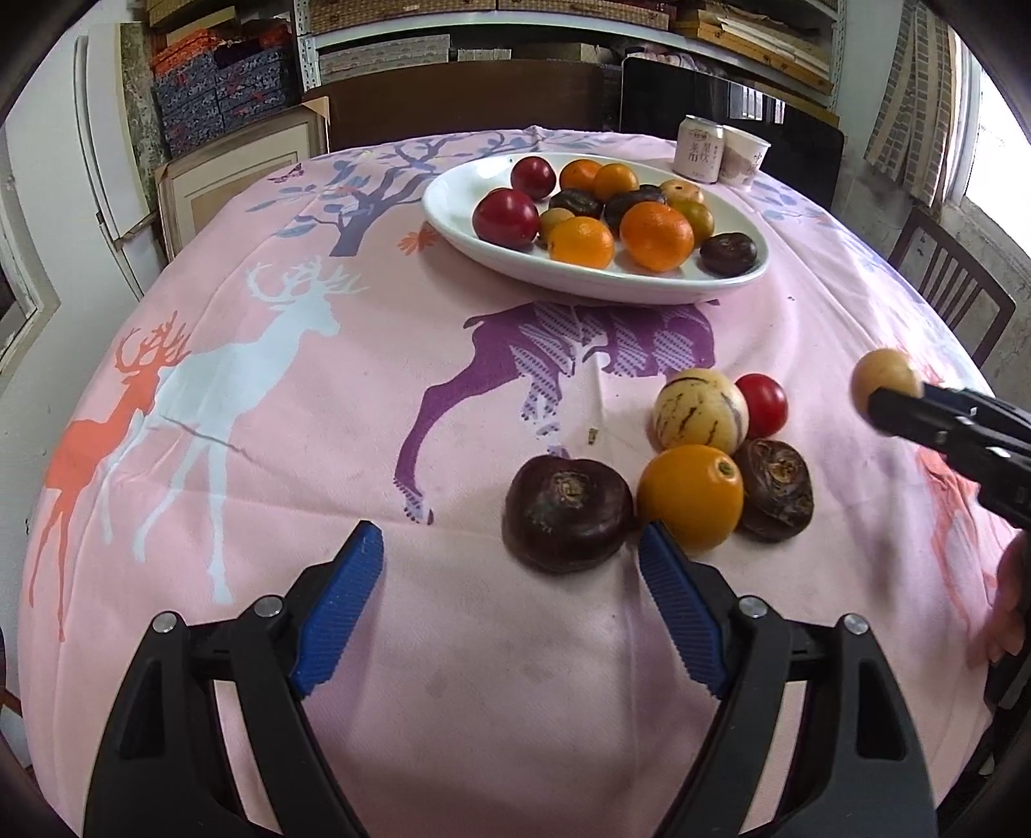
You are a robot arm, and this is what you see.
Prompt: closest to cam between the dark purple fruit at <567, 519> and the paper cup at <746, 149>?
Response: the dark purple fruit

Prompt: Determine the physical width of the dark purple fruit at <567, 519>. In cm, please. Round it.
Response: approx. 4 centimeters

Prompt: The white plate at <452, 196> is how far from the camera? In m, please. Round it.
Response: approx. 0.26 meters

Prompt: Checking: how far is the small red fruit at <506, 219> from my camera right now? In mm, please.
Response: approx. 214 millimeters

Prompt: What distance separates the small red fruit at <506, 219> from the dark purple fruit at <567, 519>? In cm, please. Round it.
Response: approx. 18 centimeters

